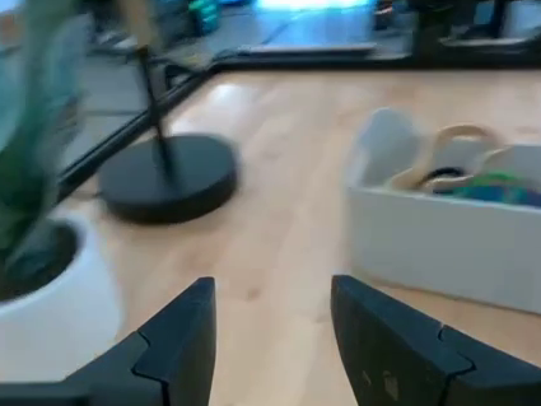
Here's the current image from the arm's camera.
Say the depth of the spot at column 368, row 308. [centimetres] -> 8.4 cm
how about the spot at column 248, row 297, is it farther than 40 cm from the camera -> no
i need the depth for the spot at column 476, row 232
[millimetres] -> 252 mm
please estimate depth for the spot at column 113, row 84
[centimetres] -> 352.1 cm
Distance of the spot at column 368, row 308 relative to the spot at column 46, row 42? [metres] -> 0.158 m
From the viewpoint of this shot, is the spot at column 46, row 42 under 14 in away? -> yes
